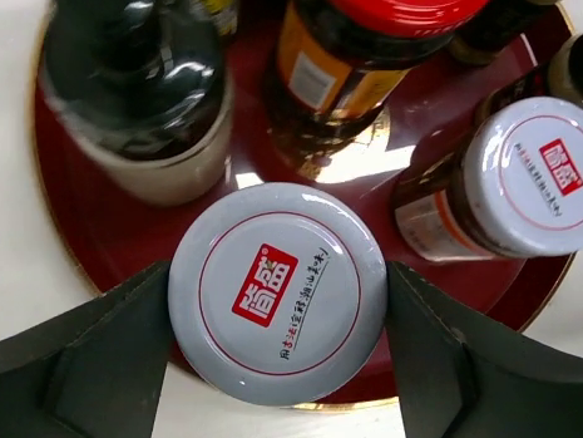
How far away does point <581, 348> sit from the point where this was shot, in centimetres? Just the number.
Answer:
28.3
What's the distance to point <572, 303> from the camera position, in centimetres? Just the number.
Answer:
28.7
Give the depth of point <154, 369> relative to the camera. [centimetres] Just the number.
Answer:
12.5
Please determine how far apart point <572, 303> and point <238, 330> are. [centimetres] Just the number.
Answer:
24.3
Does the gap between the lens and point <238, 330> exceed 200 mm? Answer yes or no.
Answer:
no
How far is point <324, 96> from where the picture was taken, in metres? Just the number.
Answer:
0.210
